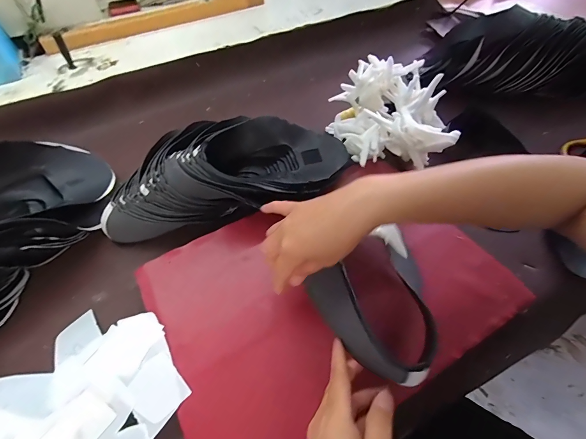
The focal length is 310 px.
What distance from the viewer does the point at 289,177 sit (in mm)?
451

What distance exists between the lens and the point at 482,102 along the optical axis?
632 mm

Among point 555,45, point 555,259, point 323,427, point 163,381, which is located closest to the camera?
point 323,427

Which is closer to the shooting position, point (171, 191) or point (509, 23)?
point (171, 191)

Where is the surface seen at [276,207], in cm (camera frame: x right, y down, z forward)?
(-2.0, -1.4, 35.4)

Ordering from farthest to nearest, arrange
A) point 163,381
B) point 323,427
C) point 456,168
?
point 163,381 > point 456,168 > point 323,427

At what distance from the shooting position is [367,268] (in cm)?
36.7

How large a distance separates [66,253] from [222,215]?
0.758 feet

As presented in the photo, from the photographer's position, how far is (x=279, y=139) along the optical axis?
0.51 m

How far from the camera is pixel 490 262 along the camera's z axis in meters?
0.40

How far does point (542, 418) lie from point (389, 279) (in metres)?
0.63

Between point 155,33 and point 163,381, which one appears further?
point 155,33

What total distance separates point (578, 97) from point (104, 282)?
100.6cm

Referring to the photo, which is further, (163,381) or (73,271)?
(73,271)

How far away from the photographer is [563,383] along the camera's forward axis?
1.905ft

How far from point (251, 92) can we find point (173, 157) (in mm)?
364

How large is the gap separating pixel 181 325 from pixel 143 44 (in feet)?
2.09

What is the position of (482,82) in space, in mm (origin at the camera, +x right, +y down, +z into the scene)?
(409, -296, 661)

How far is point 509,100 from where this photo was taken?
2.147 ft

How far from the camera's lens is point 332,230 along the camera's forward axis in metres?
0.28

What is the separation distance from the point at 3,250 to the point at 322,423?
0.40 meters

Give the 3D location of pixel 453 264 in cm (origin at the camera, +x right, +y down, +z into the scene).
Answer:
(21.1, 6.0, 40.5)

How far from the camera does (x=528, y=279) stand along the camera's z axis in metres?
0.43
